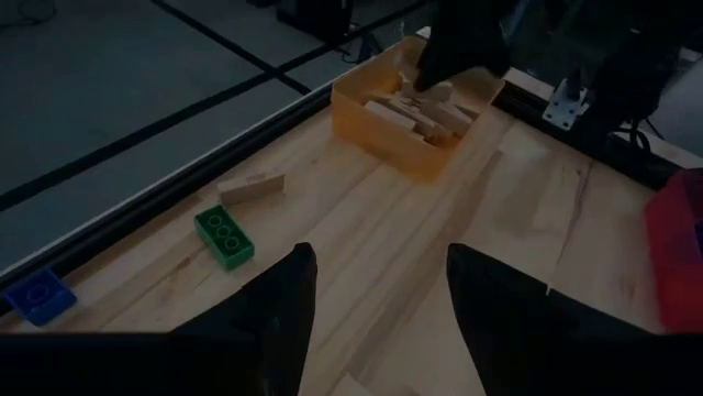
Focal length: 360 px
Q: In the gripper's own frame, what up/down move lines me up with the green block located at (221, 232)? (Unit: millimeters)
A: Down: 96 millimeters
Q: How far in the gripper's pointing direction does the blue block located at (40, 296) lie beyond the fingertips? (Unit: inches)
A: 5.7 inches
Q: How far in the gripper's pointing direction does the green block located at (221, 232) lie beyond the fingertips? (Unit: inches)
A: 9.0 inches
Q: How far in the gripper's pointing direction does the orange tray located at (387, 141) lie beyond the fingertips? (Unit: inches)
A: 14.7 inches
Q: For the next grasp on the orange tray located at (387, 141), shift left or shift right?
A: Right
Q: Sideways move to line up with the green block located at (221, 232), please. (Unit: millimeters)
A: Left: 145 millimeters
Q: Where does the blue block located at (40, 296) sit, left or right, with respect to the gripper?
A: Left
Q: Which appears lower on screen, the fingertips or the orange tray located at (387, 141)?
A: The fingertips
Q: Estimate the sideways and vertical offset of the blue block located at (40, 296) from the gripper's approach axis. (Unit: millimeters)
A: Left: 266 millimeters, down: 115 millimeters
